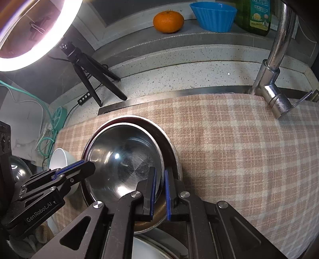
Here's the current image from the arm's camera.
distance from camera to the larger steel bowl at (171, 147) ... 12.2 cm
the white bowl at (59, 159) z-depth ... 21.7 cm
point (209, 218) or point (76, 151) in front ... Point (209, 218)
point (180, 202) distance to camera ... 7.4 cm
